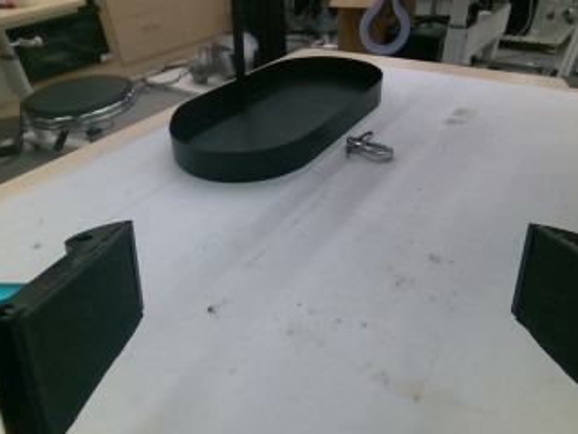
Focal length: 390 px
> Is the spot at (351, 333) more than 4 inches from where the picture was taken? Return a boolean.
True
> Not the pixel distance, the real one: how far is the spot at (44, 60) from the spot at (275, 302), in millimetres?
2519 millimetres
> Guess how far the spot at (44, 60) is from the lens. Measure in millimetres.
2152 millimetres
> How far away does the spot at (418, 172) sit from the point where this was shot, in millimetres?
344 millimetres
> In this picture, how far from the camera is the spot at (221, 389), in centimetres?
19 centimetres
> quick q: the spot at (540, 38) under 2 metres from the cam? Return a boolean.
False
